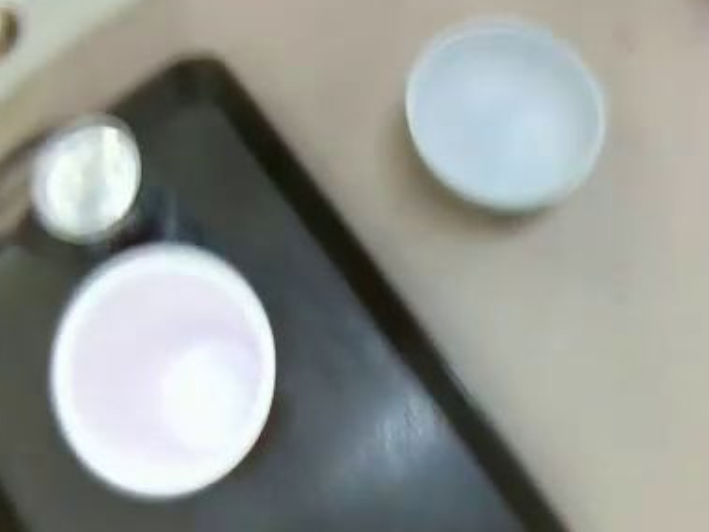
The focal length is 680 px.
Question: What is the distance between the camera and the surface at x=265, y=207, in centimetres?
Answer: 40.4 cm

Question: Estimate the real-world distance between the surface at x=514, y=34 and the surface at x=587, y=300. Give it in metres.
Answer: 0.166 m

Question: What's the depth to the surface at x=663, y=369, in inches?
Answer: 14.8 in

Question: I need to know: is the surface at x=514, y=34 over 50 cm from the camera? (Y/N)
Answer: N

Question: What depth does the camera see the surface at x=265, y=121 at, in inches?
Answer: 15.4 in

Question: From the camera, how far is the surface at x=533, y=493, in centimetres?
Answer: 33.7 cm

